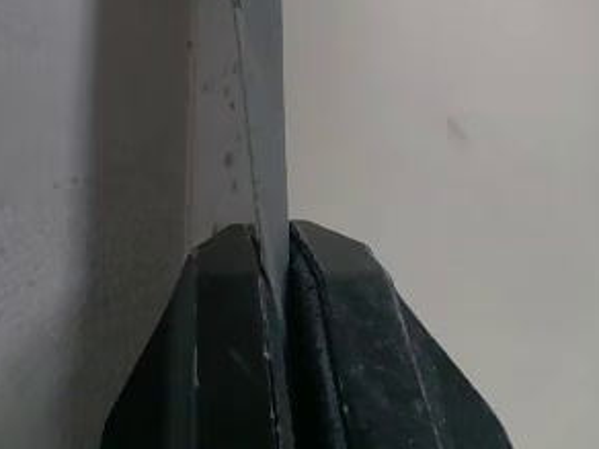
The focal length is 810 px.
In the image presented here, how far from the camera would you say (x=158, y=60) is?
0.396 ft

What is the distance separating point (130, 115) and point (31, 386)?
1.64 inches

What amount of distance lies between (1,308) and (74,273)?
0.01m

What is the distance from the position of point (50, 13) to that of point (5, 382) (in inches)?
2.15

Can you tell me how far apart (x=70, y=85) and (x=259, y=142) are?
37 mm

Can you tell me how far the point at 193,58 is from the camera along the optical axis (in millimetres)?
123

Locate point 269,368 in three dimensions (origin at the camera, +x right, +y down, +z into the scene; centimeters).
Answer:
(-0.3, 1.2, 6.7)

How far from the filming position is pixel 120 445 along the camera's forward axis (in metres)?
0.06

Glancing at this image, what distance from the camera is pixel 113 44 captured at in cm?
11.8

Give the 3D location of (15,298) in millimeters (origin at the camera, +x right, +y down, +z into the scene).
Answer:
(-36, 10, 100)

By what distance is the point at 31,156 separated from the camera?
0.11m

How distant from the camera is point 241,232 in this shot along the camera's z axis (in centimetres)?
8.4

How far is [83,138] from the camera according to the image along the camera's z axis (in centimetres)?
11.2

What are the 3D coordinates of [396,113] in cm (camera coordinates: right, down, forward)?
(1.6, -1.9, 13.7)

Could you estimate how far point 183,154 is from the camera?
0.386 feet

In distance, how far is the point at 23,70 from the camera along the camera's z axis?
0.11m

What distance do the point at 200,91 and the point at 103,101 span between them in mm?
15

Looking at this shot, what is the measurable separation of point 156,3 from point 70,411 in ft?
0.21
